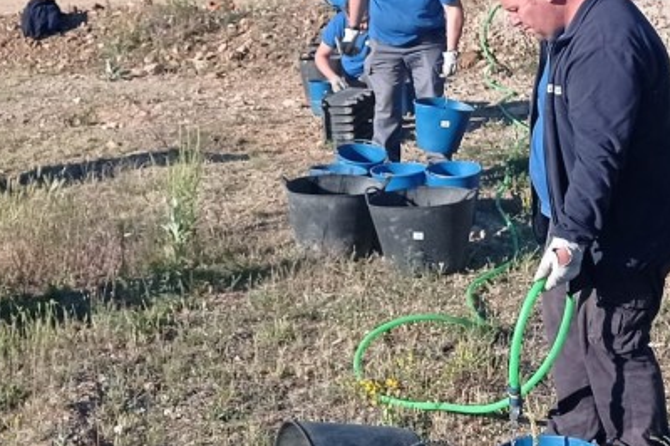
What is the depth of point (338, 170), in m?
6.520
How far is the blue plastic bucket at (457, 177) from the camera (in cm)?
647.3
